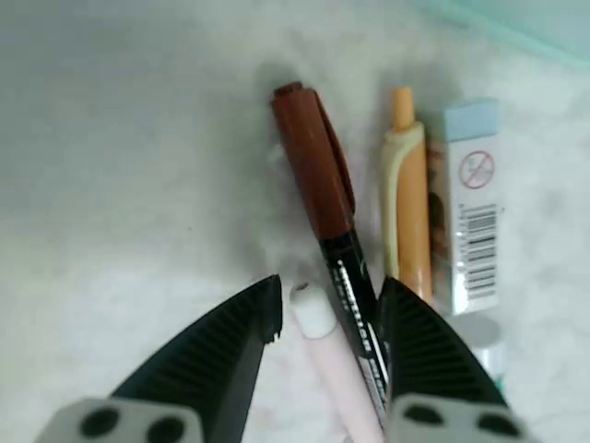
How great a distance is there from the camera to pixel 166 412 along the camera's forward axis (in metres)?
0.076

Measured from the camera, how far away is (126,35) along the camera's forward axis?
0.106m

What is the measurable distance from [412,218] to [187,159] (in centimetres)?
7.0

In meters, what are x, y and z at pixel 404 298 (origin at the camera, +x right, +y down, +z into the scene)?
(0.027, 0.021, 0.113)

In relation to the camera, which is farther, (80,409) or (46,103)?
(46,103)

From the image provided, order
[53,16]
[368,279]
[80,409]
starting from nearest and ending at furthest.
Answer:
[80,409]
[53,16]
[368,279]

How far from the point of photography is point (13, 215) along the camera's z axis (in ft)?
0.383

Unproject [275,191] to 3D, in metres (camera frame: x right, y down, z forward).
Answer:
(-0.009, -0.009, 0.129)

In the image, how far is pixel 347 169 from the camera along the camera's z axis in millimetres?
126

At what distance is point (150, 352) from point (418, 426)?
97 mm

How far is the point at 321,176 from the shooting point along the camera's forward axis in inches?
4.70

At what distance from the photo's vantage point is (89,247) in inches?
4.92

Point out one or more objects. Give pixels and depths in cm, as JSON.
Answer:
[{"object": "brown-capped marker", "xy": [319, 175], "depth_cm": 11.9}, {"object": "pink pen", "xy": [323, 356], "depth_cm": 14.1}, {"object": "eraser", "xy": [466, 203], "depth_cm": 12.1}, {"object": "orange pen", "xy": [407, 203], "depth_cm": 12.6}]

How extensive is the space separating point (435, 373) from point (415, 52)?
0.291ft

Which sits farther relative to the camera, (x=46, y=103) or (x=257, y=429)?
(x=257, y=429)

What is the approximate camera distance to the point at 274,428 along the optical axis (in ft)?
0.516

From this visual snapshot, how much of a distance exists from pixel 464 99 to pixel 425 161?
0.024m

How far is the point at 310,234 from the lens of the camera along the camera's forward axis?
13.6 centimetres
